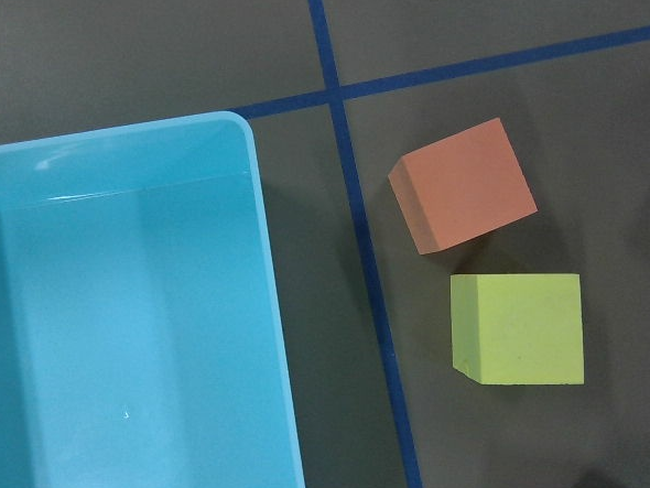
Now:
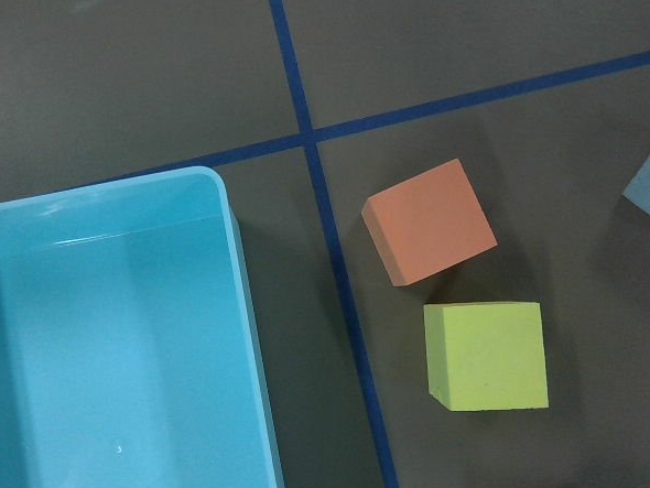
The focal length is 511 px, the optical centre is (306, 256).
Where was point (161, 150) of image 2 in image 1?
[177, 102]
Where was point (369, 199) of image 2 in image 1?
[402, 158]
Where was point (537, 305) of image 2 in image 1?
[576, 277]
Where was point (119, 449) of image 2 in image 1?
[126, 415]
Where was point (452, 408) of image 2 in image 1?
[482, 381]
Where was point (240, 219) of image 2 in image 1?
[260, 179]
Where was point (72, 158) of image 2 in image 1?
[82, 108]
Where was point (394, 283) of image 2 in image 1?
[421, 251]
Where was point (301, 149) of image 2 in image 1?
[326, 106]
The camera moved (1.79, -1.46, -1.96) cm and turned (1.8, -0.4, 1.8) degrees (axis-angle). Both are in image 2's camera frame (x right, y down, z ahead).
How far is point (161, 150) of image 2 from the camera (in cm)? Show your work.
Match in image 1: (177, 102)
Lens distortion: small
With the camera's turn undone = (177, 102) rotated by (-1.8, 0.4, -1.8) degrees = (177, 124)
Parallax in y = 124 - 150 = -26 px
Pixels from centre = 124 - 256 = -132 px
Depth = (focal length * move down - pixels from centre * move ahead) / parallax = (511 * (-1.46) - (-132) * (-1.96)) / (-26) = (-746.06 - 258.72) / (-26) = -1004.78 / (-26) = 38.6 cm
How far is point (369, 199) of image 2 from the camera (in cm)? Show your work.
Match in image 1: (402, 158)
Lens distortion: small
With the camera's turn undone = (402, 158) rotated by (-1.8, 0.4, -1.8) degrees = (402, 171)
Parallax in x = 402 - 369 = 33 px
Pixels from centre = 402 - 306 = 96 px
Depth = (focal length * move right - pixels from centre * move ahead) / parallax = (511 * 1.79 - 96 * (-1.96)) / 33 = (914.69 - (-188.16)) / 33 = 1102.85 / 33 = 33.4 cm
